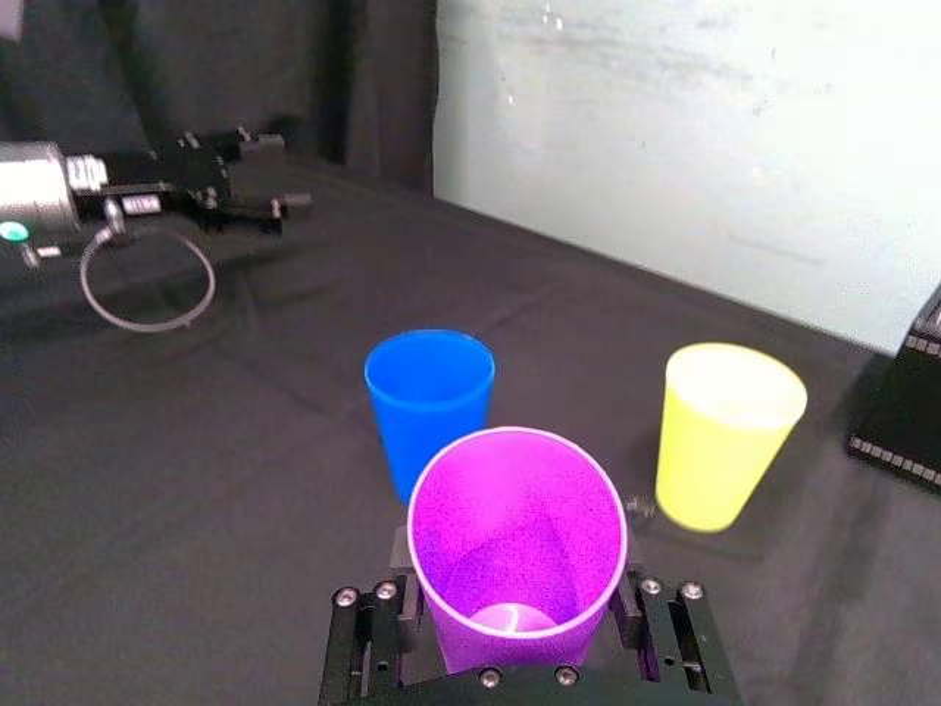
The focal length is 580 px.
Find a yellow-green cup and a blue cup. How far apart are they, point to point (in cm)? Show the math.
Yellow-green cup: at (732, 400), depth ~ 30.6 cm
Blue cup: at (430, 378), depth ~ 32.2 cm
Difference in the image plane ~ 16.2 cm
Depth difference = 32.2 - 30.6 = 1.6 cm
Total distance = sqrt(difference in the image plane**2 + depth difference**2) = sqrt(16.2**2 + 1.6**2) = 16.3 cm
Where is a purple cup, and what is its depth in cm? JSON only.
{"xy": [518, 525], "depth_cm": 18.7}
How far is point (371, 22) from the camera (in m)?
0.856
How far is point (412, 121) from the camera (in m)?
0.899
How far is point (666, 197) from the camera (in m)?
0.795
